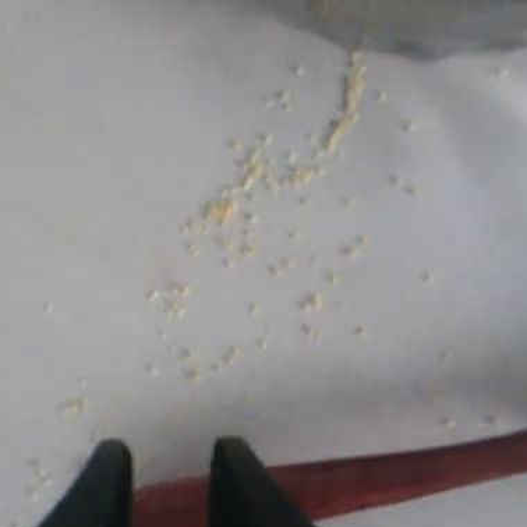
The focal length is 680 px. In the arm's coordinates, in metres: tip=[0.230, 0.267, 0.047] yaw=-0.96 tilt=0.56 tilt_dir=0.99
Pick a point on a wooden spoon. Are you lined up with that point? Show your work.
Wooden spoon: pixel (326, 488)
Where the gripper would land: (216, 466)
Error right in the image ≈ 0.027 m
Error up in the image ≈ -0.005 m
Image right, in the arm's axes = (cos(yaw), sin(yaw)) = (cos(-0.96), sin(-0.96)) = (0.574, -0.819)
Image up, in the arm's axes = (-sin(yaw), cos(yaw)) = (0.819, 0.574)
Move = error right * image right + error up * image up = 0.027 * (0.574, -0.819) + (-0.005) * (0.819, 0.574) = (0.011, -0.025) m
New position = tip + move = (0.230, 0.267) + (0.011, -0.025) = (0.241, 0.242) m
Length of the move = sqrt(0.011^2 + (-0.025)^2) = 0.027 m
Lined up (within 0.02 m)? 0.027 >= 0.02, so no
